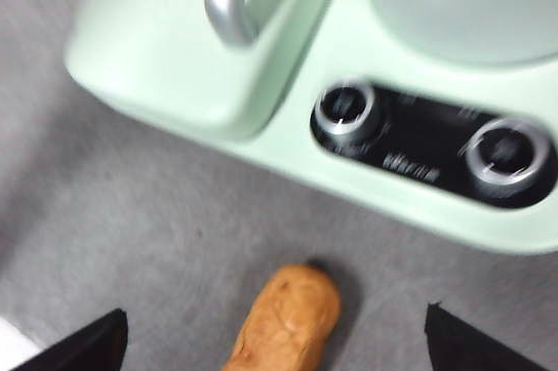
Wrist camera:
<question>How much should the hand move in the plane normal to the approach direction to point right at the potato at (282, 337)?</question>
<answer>3 mm right, then 90 mm down</answer>
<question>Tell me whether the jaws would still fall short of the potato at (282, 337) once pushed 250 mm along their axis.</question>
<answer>No</answer>
